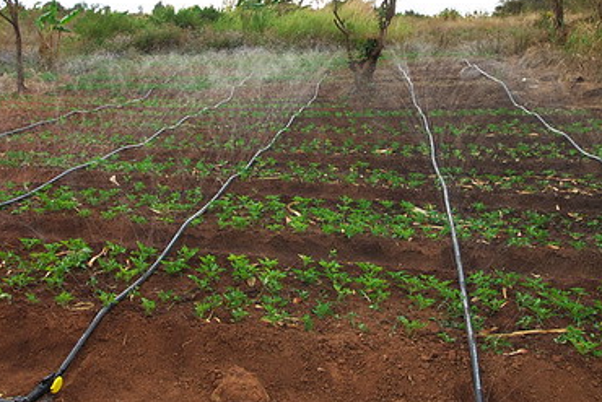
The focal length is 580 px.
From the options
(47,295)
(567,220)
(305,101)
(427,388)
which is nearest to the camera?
(427,388)

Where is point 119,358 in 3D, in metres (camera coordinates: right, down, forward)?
(-0.79, 0.66, 2.65)

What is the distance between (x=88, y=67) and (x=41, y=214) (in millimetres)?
9032

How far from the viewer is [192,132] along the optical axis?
6.47 m

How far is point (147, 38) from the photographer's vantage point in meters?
13.8

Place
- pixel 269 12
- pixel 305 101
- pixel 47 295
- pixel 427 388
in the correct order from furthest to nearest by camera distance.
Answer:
pixel 269 12 > pixel 305 101 > pixel 47 295 > pixel 427 388

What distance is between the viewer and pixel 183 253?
11.5ft

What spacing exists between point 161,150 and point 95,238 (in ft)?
7.11

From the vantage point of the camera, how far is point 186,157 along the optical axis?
18.0 ft

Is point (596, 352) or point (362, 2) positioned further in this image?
point (362, 2)

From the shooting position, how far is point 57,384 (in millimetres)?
2412

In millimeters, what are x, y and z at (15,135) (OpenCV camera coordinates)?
(-3244, -769, 6534)

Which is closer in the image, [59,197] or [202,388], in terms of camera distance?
[202,388]

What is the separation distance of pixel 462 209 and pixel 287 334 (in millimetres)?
1853

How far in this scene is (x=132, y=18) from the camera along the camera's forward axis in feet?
48.1

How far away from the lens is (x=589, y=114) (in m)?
6.82

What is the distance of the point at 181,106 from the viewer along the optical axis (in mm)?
8026

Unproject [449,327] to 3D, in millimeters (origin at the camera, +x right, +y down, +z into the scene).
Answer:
(684, 560, 2768)

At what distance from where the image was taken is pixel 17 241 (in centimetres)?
375

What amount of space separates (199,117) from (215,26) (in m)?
8.19

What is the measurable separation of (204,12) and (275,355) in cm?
1510

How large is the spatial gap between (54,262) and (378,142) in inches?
136

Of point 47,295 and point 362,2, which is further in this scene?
point 362,2
